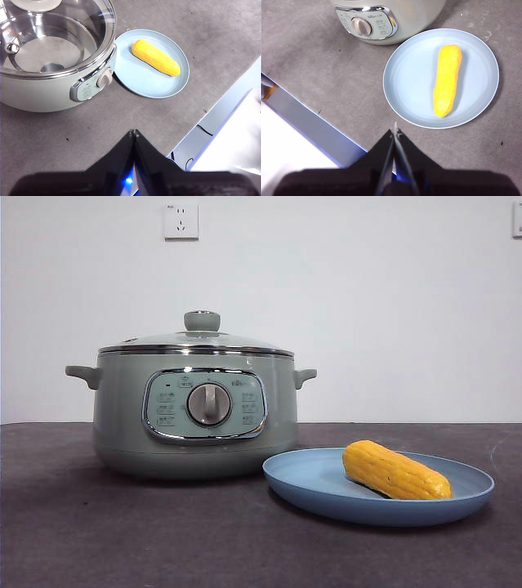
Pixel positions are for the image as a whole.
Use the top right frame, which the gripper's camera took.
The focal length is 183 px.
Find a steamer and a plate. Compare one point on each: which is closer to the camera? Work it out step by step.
Steamer: at (383, 20), depth ≈ 31.5 cm
Plate: at (403, 73), depth ≈ 36.5 cm
Comparison: 31.5 < 36.5
Answer: steamer
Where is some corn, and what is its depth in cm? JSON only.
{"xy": [447, 80], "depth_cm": 30.3}
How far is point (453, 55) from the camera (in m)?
0.311
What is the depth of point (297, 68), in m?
0.468
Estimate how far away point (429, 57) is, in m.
0.364
